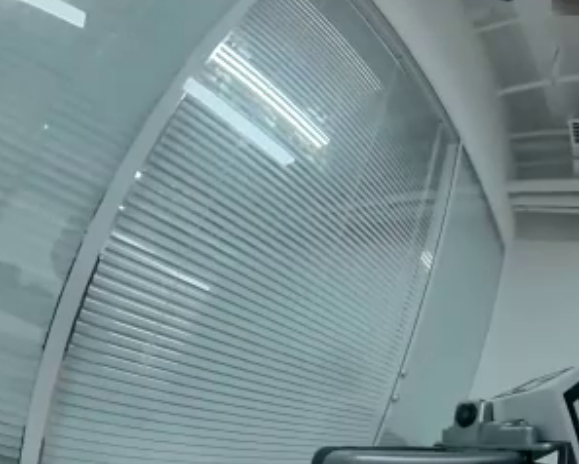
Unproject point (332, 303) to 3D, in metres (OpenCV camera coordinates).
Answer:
(0.118, 0.189, 0.781)

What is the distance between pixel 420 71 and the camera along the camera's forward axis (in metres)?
1.149

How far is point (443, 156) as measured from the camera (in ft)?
4.112

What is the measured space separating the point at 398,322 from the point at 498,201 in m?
1.255

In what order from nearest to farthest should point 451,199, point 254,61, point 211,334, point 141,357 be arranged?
1. point 141,357
2. point 211,334
3. point 254,61
4. point 451,199

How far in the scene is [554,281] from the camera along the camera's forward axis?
62.54 inches

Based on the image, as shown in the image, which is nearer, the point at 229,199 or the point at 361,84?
the point at 229,199

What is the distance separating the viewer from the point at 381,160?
0.959m

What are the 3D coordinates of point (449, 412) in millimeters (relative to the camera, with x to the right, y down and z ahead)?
(896, 917, 1272)

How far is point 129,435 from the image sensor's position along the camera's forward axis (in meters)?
0.427

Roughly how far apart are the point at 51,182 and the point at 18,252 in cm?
12.3

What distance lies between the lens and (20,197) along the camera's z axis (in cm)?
38.3

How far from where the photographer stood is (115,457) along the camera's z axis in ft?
1.309

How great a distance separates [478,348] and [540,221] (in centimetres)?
114.7

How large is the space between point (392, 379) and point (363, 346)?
240mm

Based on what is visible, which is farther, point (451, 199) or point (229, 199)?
point (451, 199)

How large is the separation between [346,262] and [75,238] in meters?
0.649

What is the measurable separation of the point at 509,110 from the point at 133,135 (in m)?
2.526

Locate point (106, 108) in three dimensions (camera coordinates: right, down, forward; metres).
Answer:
(-0.310, -0.235, 0.481)

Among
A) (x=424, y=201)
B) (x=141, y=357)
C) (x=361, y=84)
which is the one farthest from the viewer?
(x=424, y=201)

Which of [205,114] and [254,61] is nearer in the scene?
[205,114]

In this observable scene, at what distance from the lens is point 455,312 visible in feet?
4.127

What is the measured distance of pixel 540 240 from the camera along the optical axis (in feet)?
5.905
